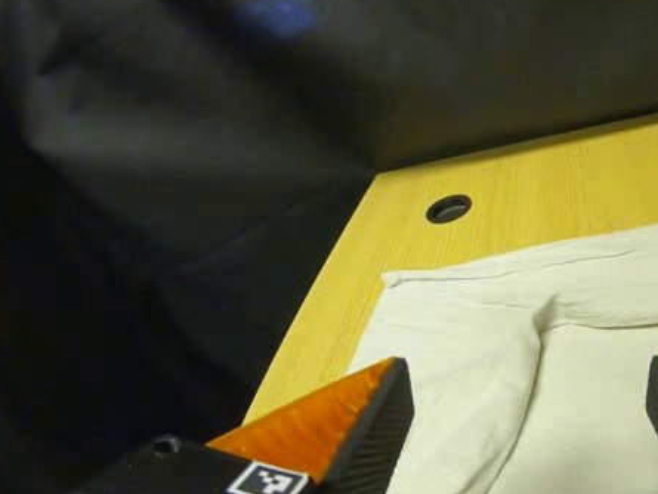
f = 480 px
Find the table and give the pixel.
648,172
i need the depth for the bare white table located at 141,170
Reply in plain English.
This photo doesn't show any bare white table.
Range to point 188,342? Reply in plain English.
That's 0.790 m.
